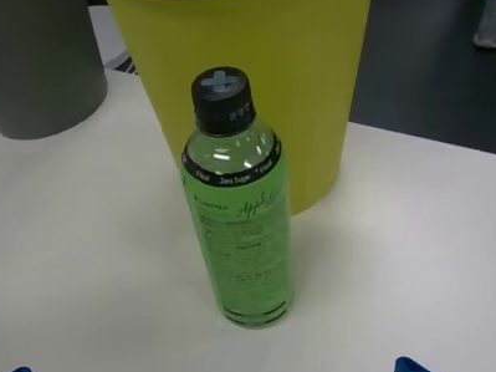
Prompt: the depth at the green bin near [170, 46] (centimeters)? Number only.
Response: 30.7

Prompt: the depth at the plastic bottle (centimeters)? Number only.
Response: 28.7

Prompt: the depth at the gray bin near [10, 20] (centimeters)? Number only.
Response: 46.2

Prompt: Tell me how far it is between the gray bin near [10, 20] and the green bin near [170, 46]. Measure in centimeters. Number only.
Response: 24.5

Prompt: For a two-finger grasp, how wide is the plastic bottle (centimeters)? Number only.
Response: 5.7

